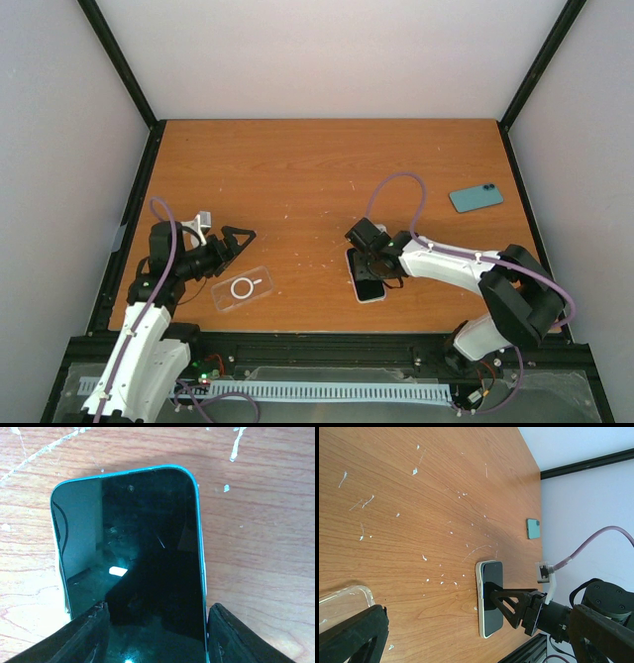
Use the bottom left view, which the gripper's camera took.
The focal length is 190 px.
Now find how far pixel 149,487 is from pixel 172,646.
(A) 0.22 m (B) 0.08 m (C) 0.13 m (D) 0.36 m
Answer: B
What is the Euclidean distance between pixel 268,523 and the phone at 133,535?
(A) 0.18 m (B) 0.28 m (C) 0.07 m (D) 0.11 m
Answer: C
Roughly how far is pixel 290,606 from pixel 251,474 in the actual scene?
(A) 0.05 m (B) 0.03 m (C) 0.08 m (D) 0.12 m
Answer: C
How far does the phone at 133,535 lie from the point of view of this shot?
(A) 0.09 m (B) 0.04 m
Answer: A
